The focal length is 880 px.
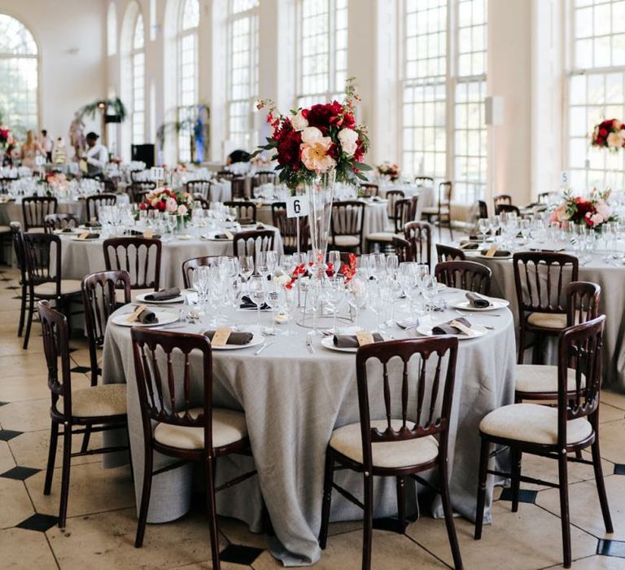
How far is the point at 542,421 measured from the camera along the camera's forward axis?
3.48 meters

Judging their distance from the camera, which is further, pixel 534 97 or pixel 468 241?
pixel 534 97

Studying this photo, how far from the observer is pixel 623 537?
3543mm

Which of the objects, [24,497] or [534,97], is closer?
[24,497]

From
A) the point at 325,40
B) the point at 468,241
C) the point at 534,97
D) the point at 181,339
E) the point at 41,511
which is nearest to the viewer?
the point at 181,339

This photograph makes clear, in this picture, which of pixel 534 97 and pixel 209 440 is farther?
pixel 534 97

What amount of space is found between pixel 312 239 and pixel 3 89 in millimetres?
24233

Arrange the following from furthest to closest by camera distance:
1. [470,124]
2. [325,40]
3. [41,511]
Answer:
[325,40], [470,124], [41,511]

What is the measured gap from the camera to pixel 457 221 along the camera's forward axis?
14297 millimetres

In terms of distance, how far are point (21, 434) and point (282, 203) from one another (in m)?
5.82

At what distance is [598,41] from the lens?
436 inches

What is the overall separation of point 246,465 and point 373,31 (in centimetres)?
1230

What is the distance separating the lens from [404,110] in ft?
49.9

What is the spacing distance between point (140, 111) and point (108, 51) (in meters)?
2.64

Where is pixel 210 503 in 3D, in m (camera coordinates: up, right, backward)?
(-0.82, -0.38, -3.30)

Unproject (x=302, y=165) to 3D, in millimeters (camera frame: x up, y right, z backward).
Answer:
(589, -50, -4367)

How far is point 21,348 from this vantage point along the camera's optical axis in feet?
22.5

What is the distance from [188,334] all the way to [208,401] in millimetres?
257

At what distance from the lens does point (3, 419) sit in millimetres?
5078

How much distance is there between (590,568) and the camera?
329 cm

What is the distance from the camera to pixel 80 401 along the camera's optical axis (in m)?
3.82

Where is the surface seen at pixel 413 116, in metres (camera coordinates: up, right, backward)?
(2.86, 1.73, -15.05)

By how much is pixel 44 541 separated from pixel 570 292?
8.50 feet
